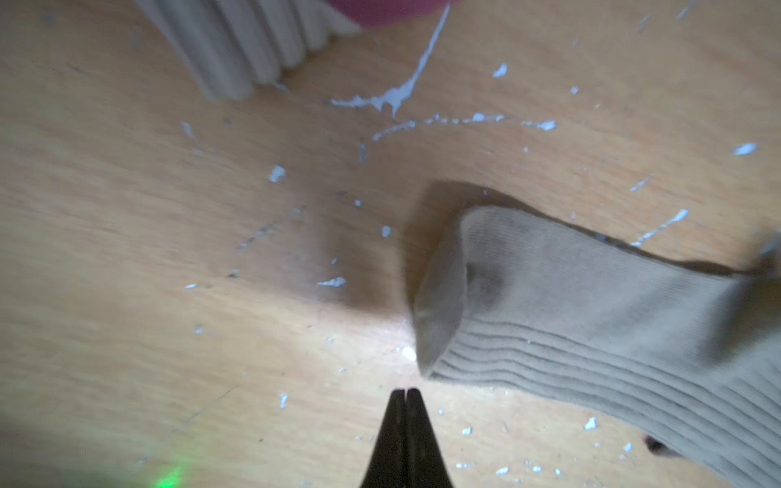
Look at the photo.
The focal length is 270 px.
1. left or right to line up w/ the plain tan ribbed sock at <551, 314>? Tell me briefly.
Easy: right.
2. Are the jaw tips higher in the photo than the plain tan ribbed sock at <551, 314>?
No.
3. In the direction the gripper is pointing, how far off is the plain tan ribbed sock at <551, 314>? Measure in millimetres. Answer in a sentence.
It's 34 millimeters.
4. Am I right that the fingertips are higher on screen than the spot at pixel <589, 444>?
Yes.
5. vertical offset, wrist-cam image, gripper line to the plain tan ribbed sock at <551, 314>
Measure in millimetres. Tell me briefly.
7 millimeters up relative to the gripper axis.
